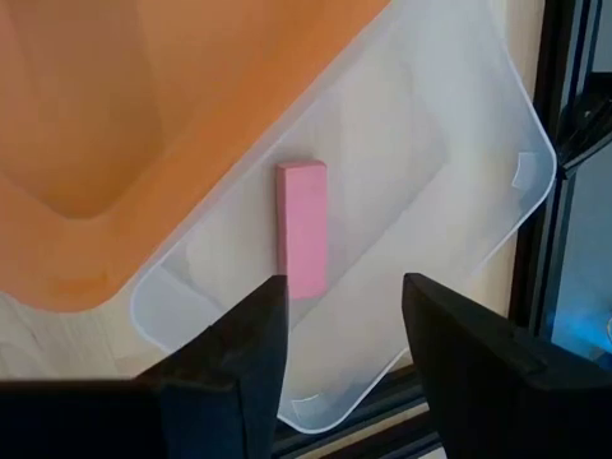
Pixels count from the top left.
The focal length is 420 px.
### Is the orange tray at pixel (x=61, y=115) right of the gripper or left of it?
Left.

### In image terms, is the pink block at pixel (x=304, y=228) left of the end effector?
Yes.

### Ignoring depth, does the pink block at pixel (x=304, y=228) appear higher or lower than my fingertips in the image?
Higher.

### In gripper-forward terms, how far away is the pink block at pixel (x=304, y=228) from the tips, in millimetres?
113 mm.

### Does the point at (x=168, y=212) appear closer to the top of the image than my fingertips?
Yes.

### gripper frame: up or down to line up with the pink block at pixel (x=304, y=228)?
Down.

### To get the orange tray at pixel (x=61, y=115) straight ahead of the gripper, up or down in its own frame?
Up.

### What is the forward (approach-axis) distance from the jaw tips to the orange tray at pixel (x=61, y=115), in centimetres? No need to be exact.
9 cm.

